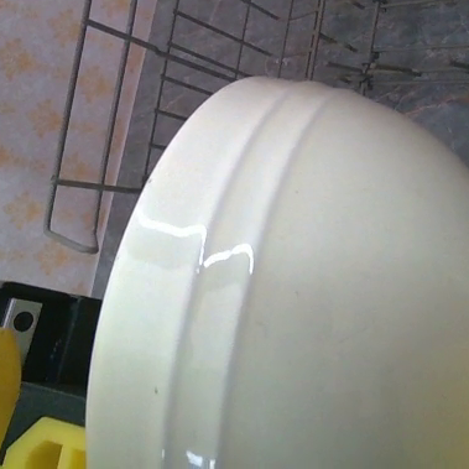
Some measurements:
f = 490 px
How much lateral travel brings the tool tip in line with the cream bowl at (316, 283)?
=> right 8 mm
